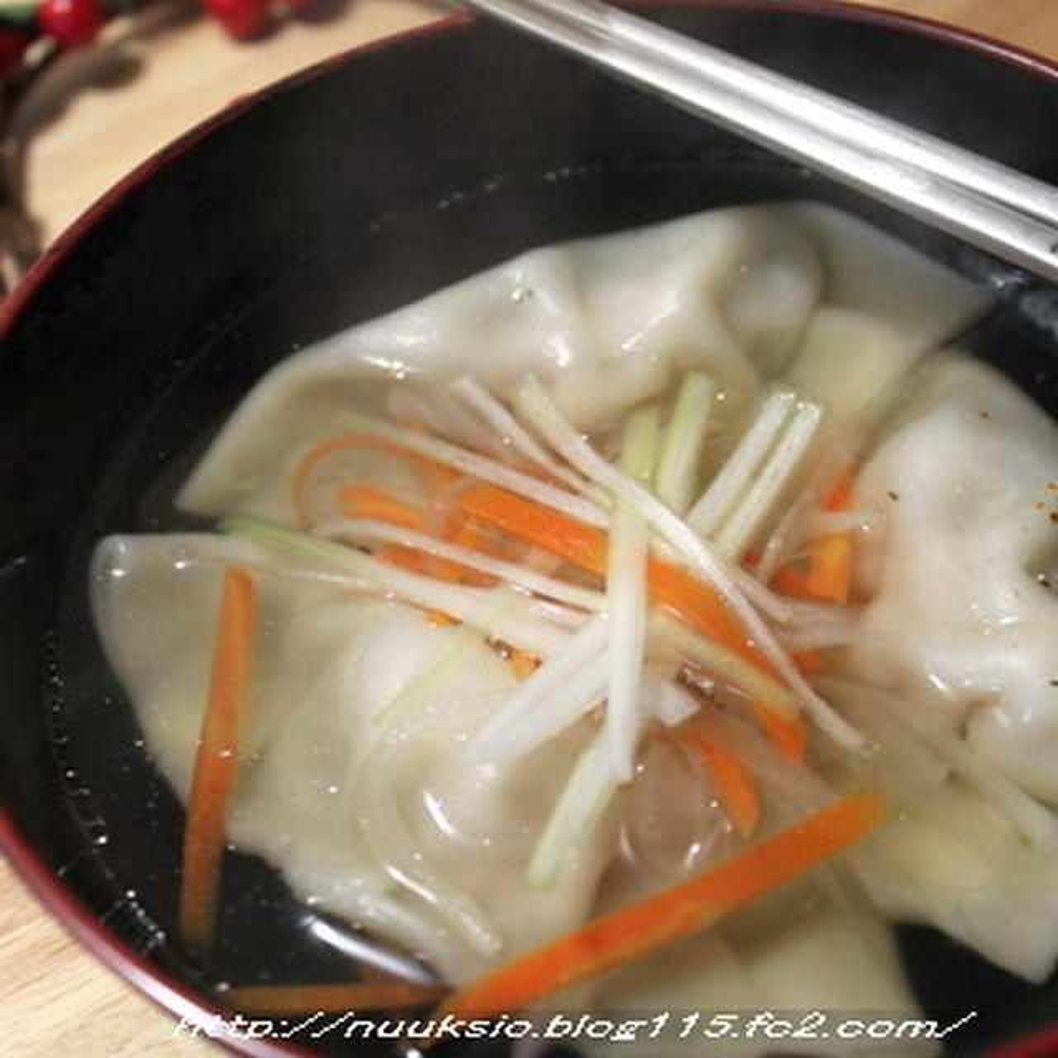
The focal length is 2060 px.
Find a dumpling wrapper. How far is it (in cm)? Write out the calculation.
Pixel: (602, 329)
Edges: (192, 475), (979, 290)
Size in pixels = sqrt((979 - 192)**2 + (475 - 290)**2) = 808 px
Real size ~ 8.8 cm
Distance = focal length * real size / size in pixels = 2060 * 8.8 / 808 = 22.4 cm
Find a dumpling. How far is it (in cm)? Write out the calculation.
Pixel: (347, 752)
Edges: (104, 539), (561, 931)
Size in pixels = sqrt((561 - 104)**2 + (931 - 539)**2) = 602 px
Real size ~ 5.6 cm
Distance = focal length * real size / size in pixels = 2060 * 5.6 / 602 = 19.2 cm
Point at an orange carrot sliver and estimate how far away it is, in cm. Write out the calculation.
Pixel: (673, 910)
Edges: (442, 1012), (885, 807)
Size in pixels = sqrt((885 - 442)**2 + (1012 - 807)**2) = 488 px
Real size ~ 4.3 cm
Distance = focal length * real size / size in pixels = 2060 * 4.3 / 488 = 18.2 cm
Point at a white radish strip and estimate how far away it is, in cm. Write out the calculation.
Pixel: (685, 548)
Edges: (523, 382), (867, 749)
Size in pixels = sqrt((867 - 523)**2 + (749 - 382)**2) = 503 px
Real size ~ 4.8 cm
Distance = focal length * real size / size in pixels = 2060 * 4.8 / 503 = 19.7 cm
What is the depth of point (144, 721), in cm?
19.8
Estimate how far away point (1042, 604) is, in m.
0.20
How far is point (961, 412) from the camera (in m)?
0.21
